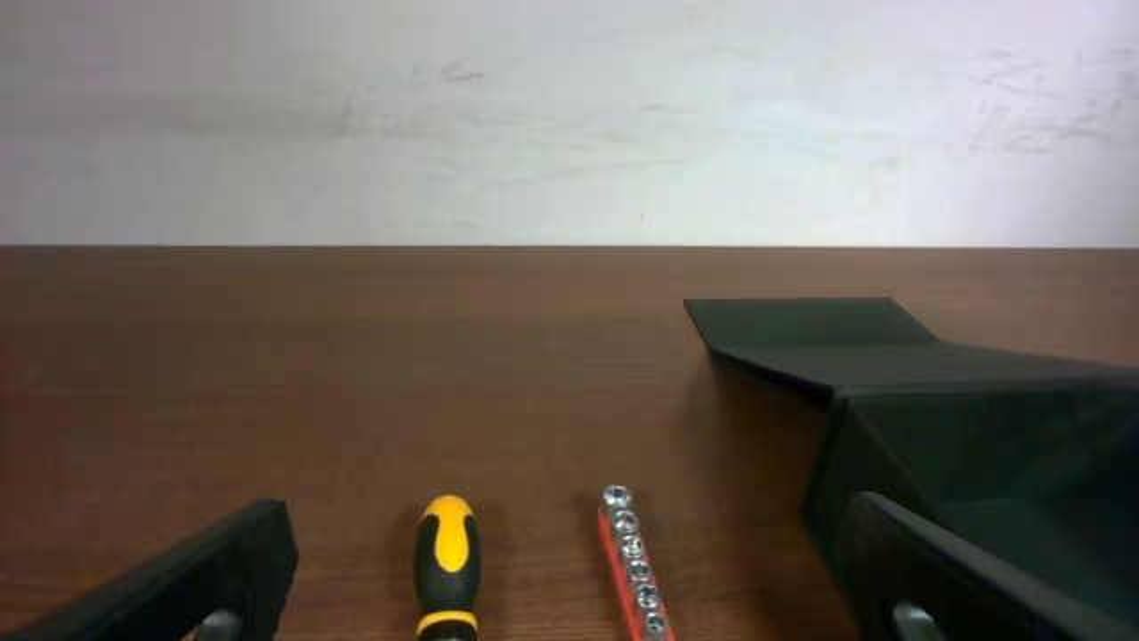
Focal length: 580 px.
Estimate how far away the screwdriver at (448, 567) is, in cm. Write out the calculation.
Real size ≈ 2.8 cm
Edges: (415, 567), (479, 567)
Size in pixels = 479 − 415 = 64 px
Distance from the camera = focal length × real size / size in pixels = 580 × 2.8 / 64 = 25.4 cm
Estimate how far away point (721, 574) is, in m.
0.284
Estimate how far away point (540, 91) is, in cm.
54.3
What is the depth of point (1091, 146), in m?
0.627
